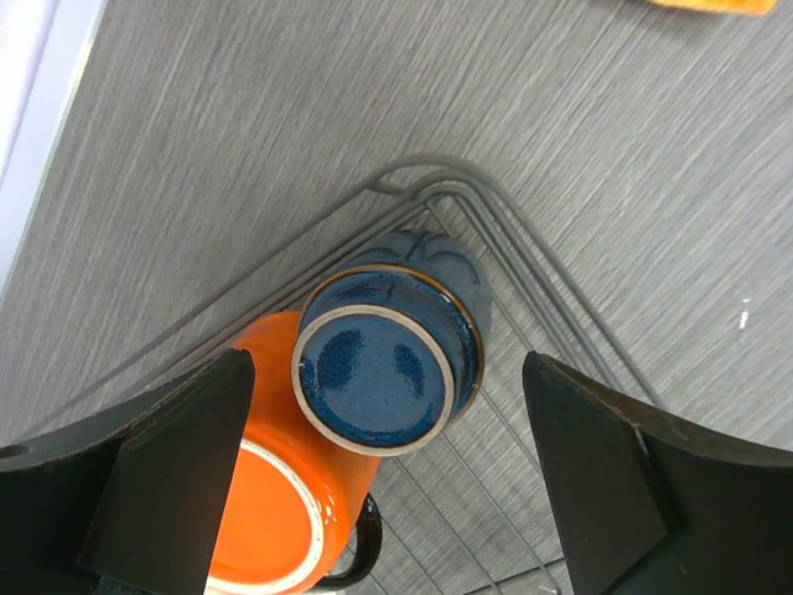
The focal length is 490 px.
can u tell if the orange mug is left or right of gripper
Format: JSON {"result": "left"}
Sideways distance, fingertips to the small dark-blue cup (inches)? Format: JSON Positive means right. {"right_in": 0.1}
How far away does the small dark-blue cup sit from the point where this was shot (inches)? Format: JSON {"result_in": 5.4}
please estimate depth for the orange mug
(in inches) Format: JSON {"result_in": 6.2}
